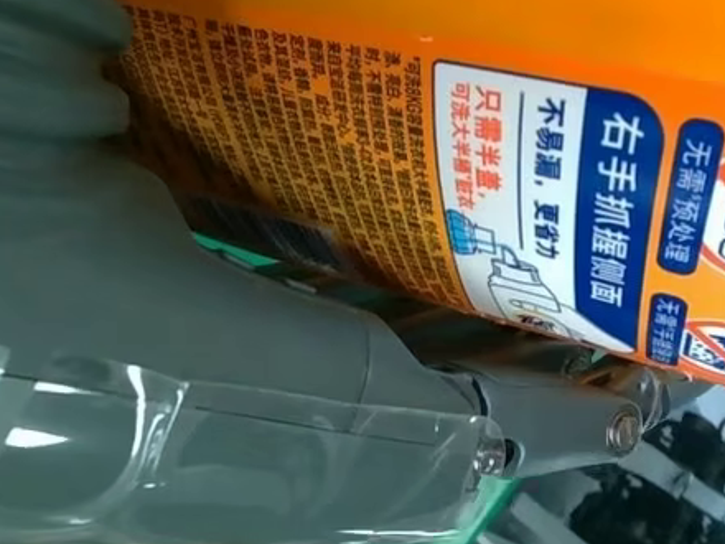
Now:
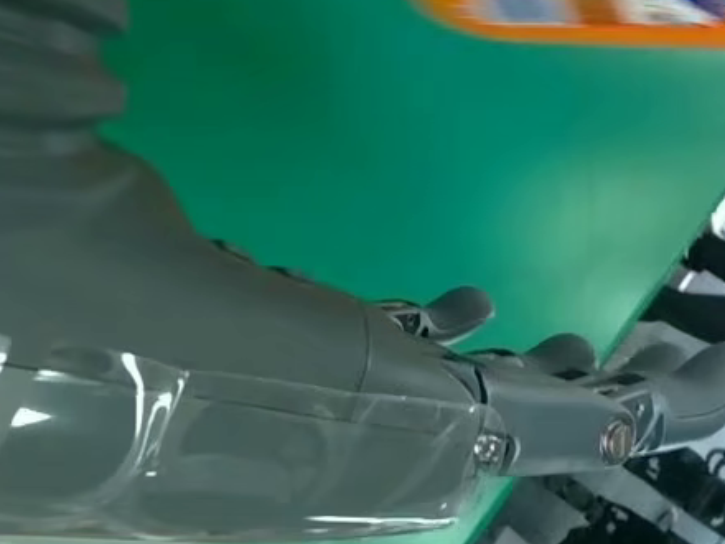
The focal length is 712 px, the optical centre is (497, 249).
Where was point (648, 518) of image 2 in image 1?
[661, 486]
